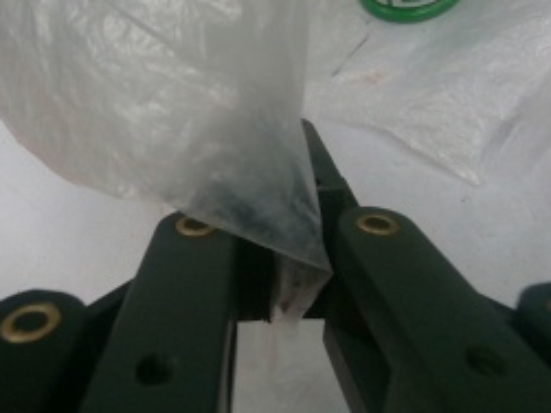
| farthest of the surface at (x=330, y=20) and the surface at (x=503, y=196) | the surface at (x=330, y=20) |
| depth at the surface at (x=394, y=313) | 6 cm |
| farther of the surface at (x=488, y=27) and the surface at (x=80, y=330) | the surface at (x=488, y=27) |
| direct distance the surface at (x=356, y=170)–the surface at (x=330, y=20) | 6 cm |
